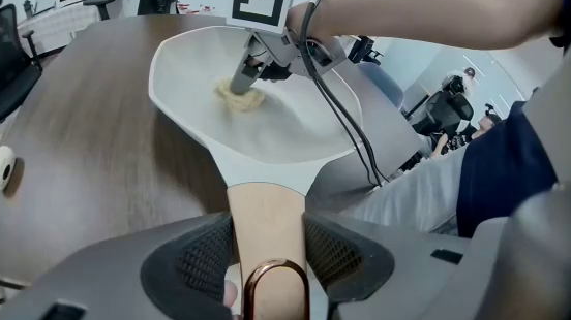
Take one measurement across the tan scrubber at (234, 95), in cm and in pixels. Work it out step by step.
Real span: about 8.6 cm
Edges: (215, 88), (259, 104)
Apparent span = sqrt((259 - 215)^2 + (104 - 88)^2) = 47 px
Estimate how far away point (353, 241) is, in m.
0.05
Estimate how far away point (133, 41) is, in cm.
31.3
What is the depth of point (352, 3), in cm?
12.7
